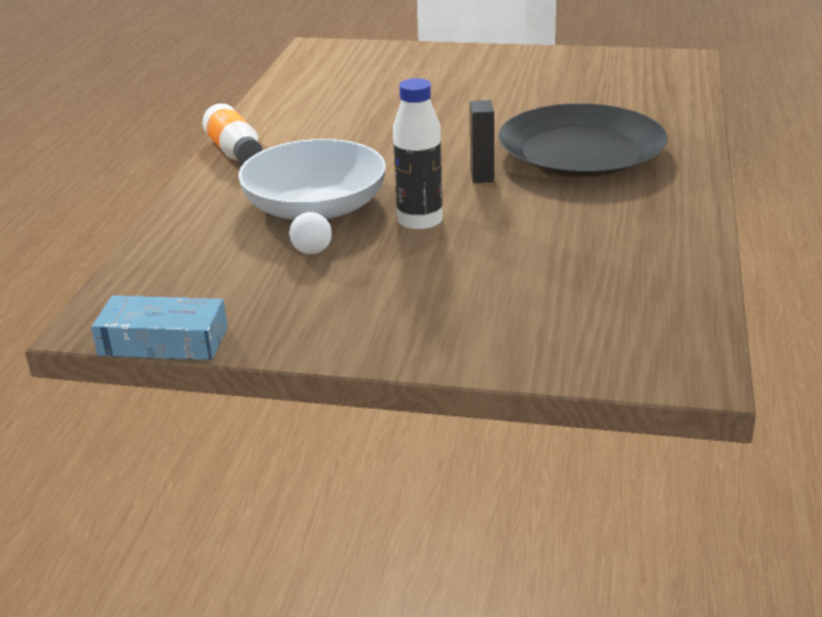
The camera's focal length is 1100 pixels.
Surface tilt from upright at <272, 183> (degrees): 57
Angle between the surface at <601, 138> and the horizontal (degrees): 0
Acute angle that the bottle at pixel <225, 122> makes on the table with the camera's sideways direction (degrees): 63
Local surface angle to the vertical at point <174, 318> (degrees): 90
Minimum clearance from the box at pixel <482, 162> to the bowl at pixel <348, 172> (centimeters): 9
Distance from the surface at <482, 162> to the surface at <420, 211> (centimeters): 12
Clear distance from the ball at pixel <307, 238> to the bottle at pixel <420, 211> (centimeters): 8
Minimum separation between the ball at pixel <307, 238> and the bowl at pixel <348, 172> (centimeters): 1
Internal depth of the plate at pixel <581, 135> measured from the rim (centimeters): 2
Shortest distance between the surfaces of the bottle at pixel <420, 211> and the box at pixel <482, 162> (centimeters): 7
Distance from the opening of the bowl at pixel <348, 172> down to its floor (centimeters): 4
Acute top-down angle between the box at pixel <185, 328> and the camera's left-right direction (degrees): 7
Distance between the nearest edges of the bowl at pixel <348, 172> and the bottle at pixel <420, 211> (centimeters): 2
